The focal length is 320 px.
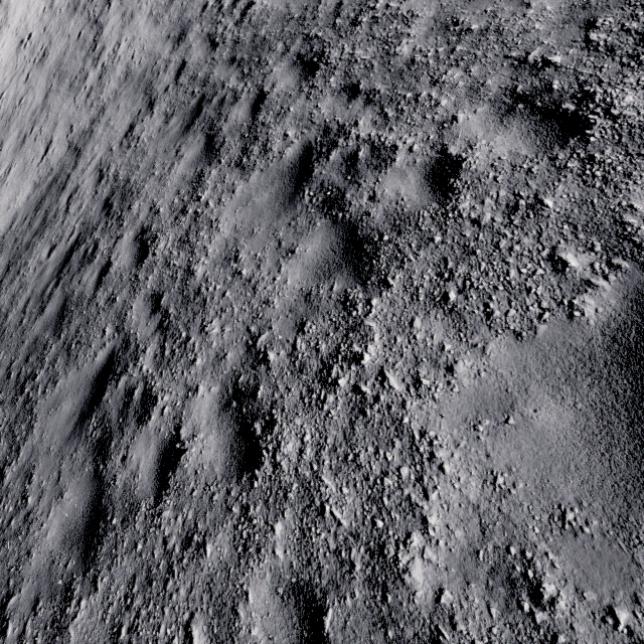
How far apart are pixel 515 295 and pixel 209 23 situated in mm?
10244

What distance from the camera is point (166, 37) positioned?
921 cm

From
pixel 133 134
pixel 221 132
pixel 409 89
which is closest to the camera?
pixel 409 89

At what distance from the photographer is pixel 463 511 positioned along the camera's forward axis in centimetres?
210

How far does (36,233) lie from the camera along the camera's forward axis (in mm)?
8359

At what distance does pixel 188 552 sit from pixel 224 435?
3.33ft

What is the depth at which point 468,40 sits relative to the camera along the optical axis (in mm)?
3893

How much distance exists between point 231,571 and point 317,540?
822 mm

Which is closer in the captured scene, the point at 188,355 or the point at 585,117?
the point at 585,117

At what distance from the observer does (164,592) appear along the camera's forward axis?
2.82 metres

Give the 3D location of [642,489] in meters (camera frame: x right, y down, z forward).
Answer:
(1.78, 0.93, 1.78)

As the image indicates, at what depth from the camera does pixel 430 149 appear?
3.48m

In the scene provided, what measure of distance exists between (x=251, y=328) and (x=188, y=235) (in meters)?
2.35

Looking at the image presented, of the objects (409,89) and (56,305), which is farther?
(56,305)

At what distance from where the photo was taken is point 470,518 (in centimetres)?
207

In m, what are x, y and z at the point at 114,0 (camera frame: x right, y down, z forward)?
(-7.48, -11.58, 11.59)

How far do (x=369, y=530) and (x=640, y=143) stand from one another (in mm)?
3608

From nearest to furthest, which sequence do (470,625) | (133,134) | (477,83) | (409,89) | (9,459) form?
(470,625) < (477,83) < (409,89) < (9,459) < (133,134)

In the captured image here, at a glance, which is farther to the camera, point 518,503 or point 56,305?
point 56,305

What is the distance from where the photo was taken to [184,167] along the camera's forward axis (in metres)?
6.01

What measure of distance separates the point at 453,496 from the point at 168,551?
8.57ft

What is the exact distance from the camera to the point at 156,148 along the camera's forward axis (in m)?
7.00

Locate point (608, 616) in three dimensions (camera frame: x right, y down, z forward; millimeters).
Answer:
(1476, 1517, 1660)
